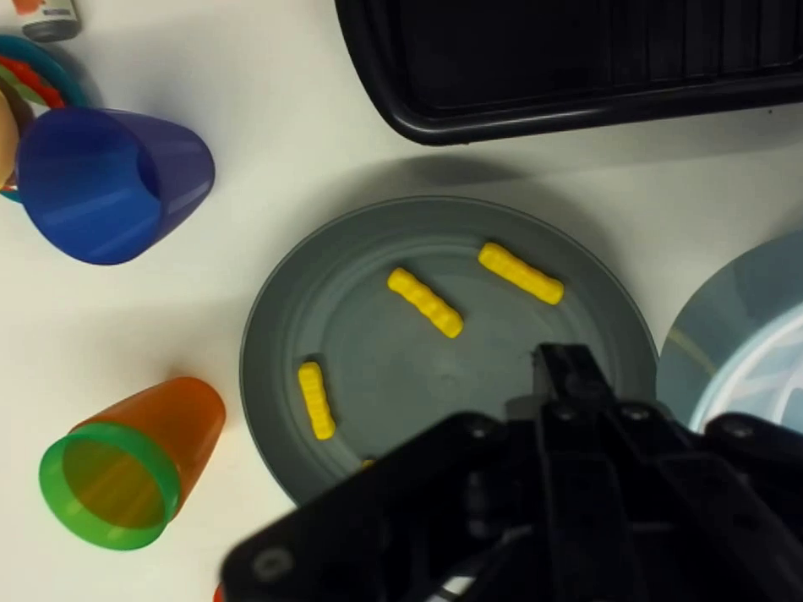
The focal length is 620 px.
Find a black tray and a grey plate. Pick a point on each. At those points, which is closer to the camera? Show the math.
Black tray: pixel (479, 68), depth: about 33.2 cm
Grey plate: pixel (407, 374), depth: about 39.8 cm
Depths: 33.2 < 39.8
Closer: black tray
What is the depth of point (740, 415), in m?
0.124
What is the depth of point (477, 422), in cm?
12.1
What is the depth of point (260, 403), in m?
0.399
